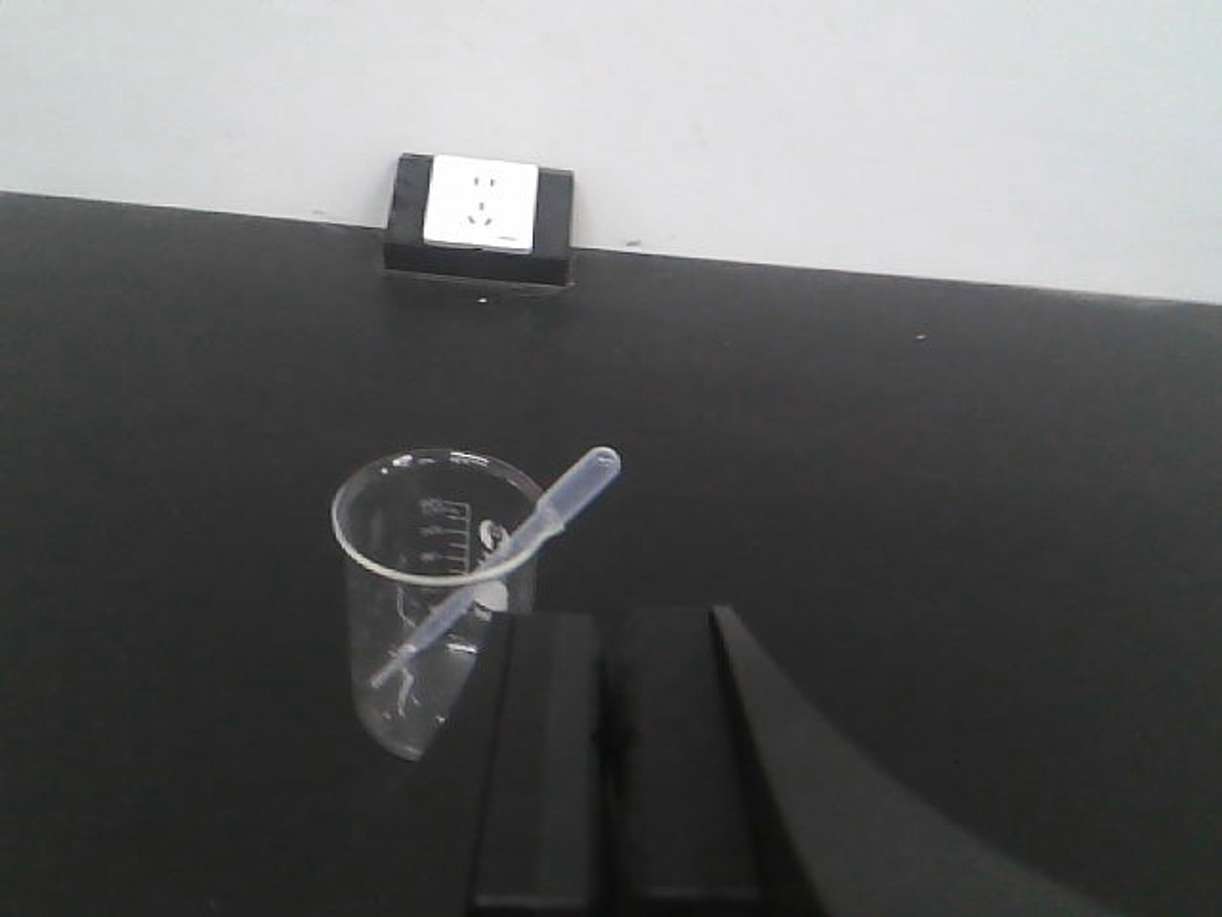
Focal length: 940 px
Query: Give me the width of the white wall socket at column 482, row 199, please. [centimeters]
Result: 8.8 centimeters
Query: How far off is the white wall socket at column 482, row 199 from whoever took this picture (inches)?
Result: 30.5 inches
